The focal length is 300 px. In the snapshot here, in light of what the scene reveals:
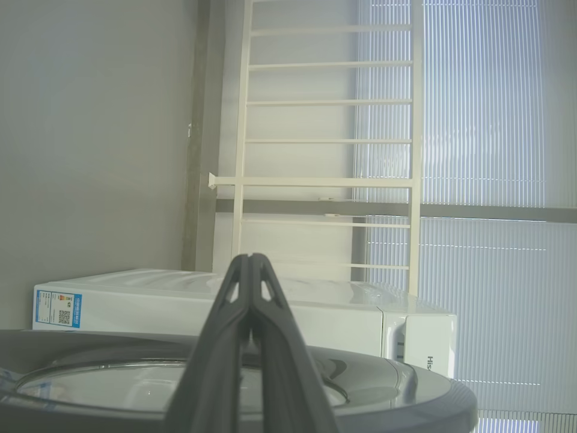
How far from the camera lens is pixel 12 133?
0.464 m

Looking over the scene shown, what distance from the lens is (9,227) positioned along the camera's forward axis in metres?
0.465

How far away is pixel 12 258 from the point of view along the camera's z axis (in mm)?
472

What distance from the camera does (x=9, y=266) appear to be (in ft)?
1.531

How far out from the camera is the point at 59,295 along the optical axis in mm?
538

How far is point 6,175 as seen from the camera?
0.458 m

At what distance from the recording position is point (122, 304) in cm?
53.8
